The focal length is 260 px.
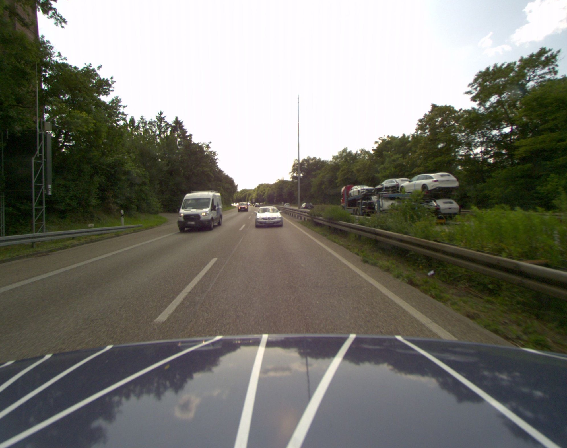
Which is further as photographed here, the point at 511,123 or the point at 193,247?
the point at 511,123

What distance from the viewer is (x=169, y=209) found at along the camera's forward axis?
37428mm

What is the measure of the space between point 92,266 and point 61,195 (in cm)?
994

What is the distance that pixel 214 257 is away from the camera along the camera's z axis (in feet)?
26.9

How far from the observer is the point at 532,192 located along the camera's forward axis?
68.7ft

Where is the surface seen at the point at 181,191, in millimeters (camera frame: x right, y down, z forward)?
(-15913, -5121, 38832)

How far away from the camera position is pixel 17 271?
22.7 ft

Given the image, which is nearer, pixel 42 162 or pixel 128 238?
pixel 42 162

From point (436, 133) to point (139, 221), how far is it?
3304cm

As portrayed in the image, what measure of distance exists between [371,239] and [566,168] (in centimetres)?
2077

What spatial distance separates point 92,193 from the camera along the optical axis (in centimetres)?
1644

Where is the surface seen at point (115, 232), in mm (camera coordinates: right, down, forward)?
(-9587, 468, 14111)

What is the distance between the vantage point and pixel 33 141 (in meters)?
10.4

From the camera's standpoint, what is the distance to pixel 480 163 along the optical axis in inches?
1026

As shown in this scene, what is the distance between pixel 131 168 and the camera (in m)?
20.8

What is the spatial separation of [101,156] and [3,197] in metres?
9.71

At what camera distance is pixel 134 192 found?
72.9 ft

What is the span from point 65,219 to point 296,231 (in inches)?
530

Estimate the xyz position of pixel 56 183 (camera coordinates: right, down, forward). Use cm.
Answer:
(-1302, -228, 1375)

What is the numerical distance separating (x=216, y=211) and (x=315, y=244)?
309 inches

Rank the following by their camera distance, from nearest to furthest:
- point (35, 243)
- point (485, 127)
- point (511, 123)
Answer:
1. point (35, 243)
2. point (511, 123)
3. point (485, 127)

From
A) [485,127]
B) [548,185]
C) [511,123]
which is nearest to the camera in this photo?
[548,185]

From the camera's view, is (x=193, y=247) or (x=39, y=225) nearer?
(x=193, y=247)
